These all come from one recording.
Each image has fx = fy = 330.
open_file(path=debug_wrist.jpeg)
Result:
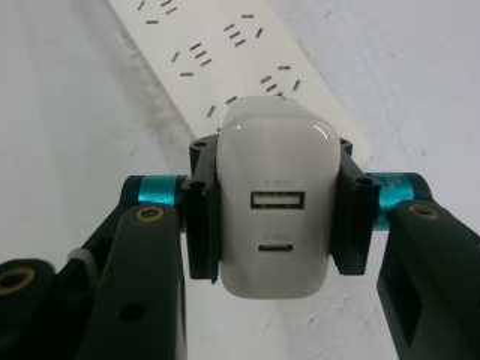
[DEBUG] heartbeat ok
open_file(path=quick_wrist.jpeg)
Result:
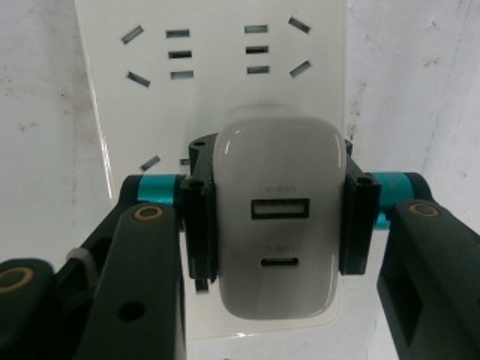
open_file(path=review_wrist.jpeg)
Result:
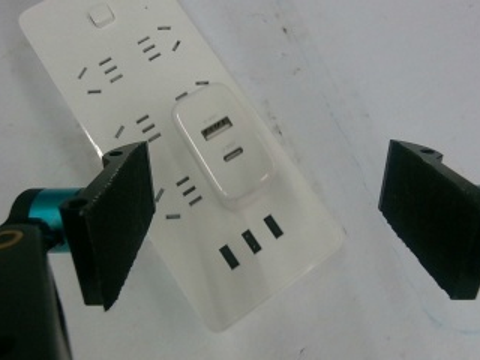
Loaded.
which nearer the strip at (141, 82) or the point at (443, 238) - the point at (443, 238)
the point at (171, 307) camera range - 19.0 cm
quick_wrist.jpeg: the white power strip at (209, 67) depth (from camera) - 10.7 cm
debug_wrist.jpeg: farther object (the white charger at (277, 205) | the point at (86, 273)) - the white charger at (277, 205)
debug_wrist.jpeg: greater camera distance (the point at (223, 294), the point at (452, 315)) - the point at (223, 294)
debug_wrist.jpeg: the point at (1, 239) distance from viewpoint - 21.1 cm
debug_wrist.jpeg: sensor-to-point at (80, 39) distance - 23.5 cm
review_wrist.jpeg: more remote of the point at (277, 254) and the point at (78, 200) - the point at (277, 254)
